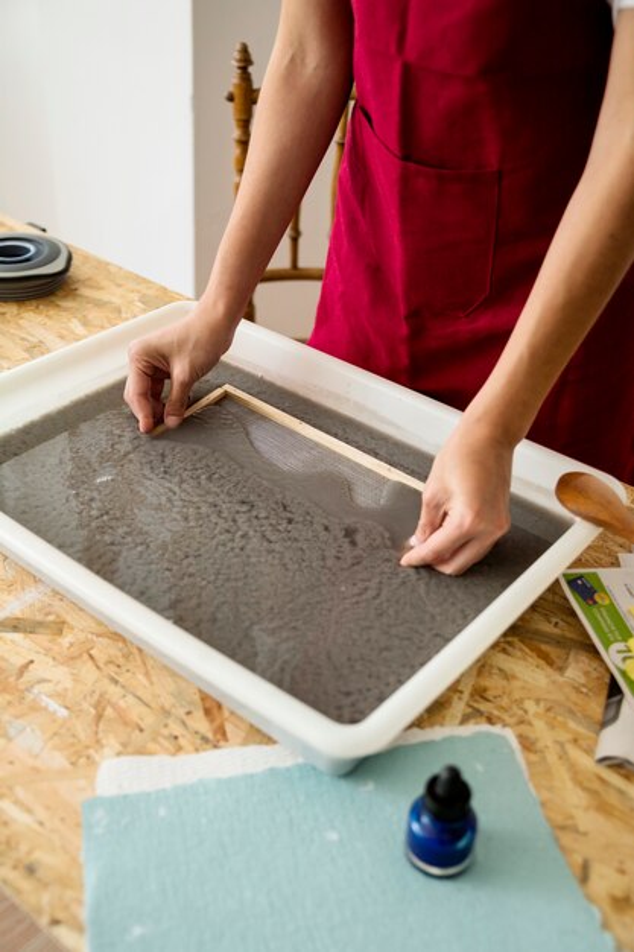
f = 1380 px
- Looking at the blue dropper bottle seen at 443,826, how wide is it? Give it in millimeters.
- roughly 43 mm
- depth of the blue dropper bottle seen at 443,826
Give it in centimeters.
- roughly 85.6 cm
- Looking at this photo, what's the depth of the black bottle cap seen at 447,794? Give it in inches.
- roughly 33.5 in
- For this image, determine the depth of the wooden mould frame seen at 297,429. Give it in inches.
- roughly 47.0 in
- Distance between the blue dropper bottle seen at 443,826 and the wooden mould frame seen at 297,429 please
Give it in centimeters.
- roughly 43.6 cm
